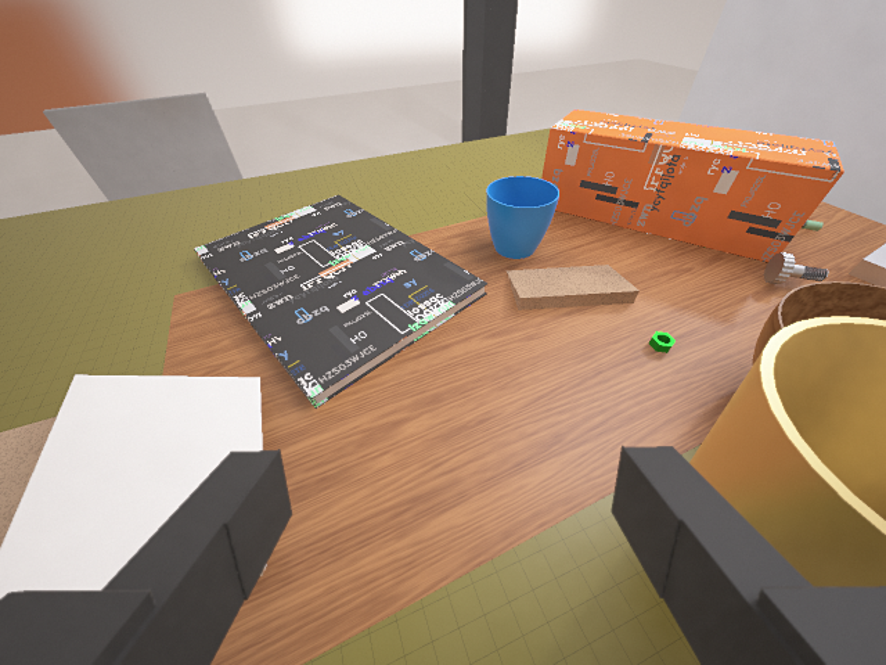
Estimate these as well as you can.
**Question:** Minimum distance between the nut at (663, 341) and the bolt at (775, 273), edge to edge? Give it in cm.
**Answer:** 11.7cm

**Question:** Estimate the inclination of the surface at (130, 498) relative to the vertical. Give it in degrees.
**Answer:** 61 degrees

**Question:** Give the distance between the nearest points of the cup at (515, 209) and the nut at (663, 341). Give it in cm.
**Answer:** 11.7cm

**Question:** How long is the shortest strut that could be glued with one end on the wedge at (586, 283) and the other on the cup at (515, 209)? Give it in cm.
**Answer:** 1.6cm

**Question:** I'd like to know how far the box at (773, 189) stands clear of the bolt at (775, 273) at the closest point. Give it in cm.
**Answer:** 1.5cm

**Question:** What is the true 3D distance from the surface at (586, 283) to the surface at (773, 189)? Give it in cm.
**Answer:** 15.8cm

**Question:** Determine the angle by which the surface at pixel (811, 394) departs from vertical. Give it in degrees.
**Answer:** 8 degrees

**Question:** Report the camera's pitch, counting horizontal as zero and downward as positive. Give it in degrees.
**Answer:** 46 degrees

